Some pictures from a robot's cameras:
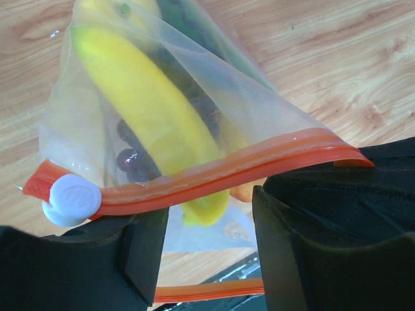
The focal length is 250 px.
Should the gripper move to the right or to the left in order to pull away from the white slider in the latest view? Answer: Right
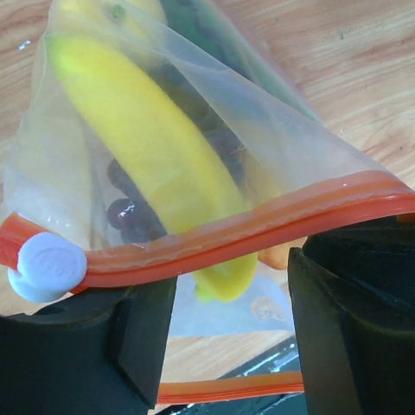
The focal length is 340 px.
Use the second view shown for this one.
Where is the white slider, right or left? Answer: Left
